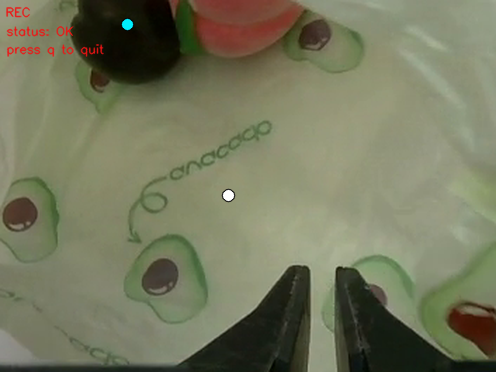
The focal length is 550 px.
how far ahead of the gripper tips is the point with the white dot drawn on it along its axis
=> Approx. 12.8 cm.
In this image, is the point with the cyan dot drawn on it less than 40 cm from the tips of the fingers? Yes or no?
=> Yes.
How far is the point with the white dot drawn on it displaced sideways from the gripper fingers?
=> 5.2 cm to the left.
